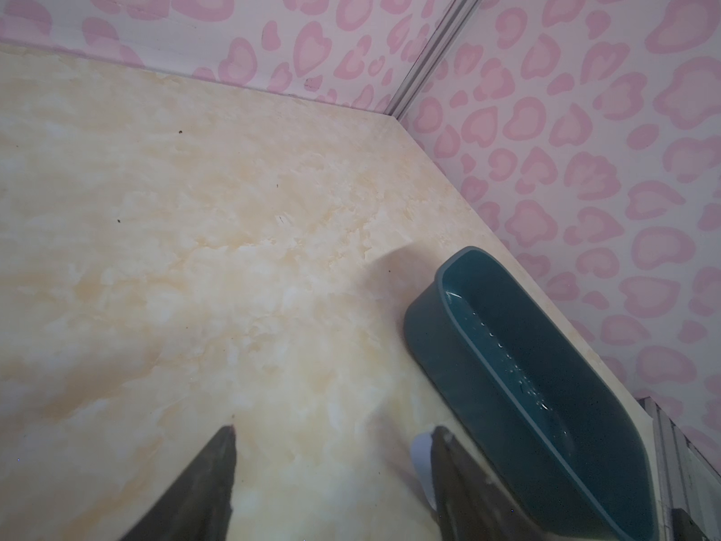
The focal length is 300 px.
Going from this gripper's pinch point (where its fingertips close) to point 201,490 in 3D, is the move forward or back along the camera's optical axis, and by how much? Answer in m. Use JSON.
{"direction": "back", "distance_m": 0.027}

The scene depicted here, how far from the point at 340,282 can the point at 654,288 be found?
0.583 metres

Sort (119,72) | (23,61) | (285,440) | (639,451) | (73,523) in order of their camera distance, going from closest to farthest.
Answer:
(73,523) → (285,440) → (23,61) → (119,72) → (639,451)

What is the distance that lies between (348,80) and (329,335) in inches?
19.73

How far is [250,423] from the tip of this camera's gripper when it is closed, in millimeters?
115

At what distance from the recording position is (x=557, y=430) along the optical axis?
0.364m

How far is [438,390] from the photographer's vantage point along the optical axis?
0.961 ft

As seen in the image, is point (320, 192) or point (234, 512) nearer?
point (234, 512)

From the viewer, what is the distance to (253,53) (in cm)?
41.4

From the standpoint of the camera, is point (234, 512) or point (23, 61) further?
point (23, 61)

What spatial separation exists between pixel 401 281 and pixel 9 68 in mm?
396

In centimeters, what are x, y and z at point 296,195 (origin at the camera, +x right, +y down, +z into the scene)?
(-7.5, -8.0, 33.8)

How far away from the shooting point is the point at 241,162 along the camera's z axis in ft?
1.028

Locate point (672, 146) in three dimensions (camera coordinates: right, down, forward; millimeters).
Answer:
(477, -179, 518)

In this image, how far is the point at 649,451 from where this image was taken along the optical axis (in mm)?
479

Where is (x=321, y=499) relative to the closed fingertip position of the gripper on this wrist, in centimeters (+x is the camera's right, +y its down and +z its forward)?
(-1.5, 8.2, 9.2)

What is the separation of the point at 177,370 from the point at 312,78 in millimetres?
499

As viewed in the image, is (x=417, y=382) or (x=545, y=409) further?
(x=545, y=409)

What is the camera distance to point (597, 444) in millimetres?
338

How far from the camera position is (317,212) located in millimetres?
341

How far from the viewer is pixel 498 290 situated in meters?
0.377

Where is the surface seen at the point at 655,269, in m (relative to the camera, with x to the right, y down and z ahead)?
(0.492, -0.002, 0.562)

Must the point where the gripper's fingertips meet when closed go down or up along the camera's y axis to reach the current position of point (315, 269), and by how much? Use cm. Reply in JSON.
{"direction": "up", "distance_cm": 5.2}

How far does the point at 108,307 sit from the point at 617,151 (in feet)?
2.382

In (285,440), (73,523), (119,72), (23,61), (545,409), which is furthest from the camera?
(545,409)

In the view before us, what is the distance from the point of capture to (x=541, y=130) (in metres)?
0.602

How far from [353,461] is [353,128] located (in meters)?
0.482
